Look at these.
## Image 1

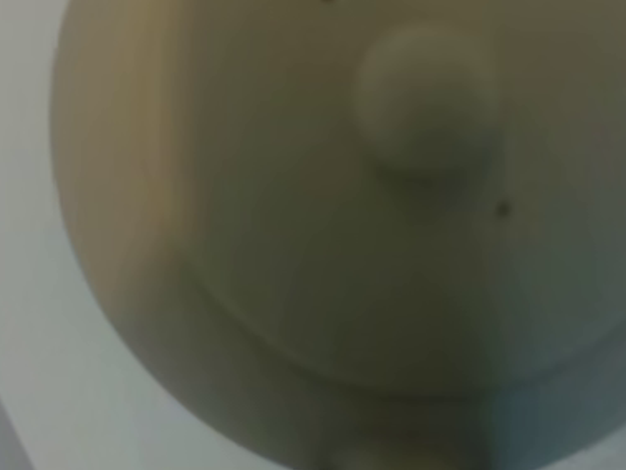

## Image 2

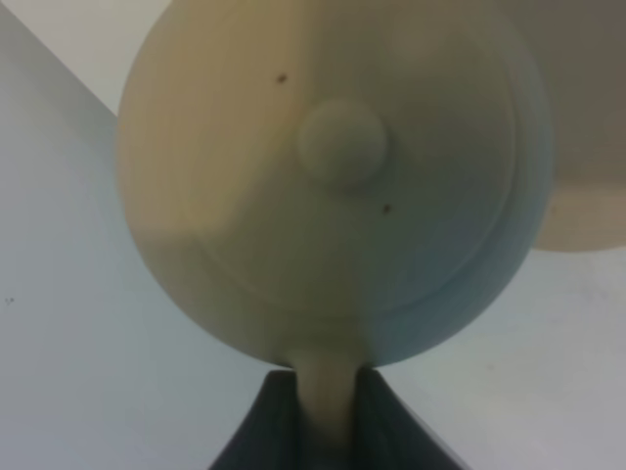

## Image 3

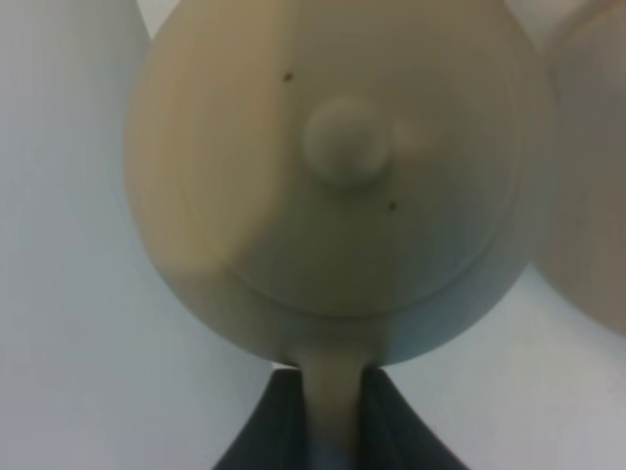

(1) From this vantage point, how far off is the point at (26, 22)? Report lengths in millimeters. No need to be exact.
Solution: Approximately 297 millimetres
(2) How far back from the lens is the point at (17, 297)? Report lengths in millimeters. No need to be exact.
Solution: Approximately 332 millimetres
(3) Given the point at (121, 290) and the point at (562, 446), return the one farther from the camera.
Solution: The point at (121, 290)
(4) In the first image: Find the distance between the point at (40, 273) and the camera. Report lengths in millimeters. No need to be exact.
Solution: Approximately 364 millimetres
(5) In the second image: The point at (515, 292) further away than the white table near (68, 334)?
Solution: No
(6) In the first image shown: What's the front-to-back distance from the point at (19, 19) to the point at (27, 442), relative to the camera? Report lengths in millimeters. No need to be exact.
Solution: Approximately 113 millimetres
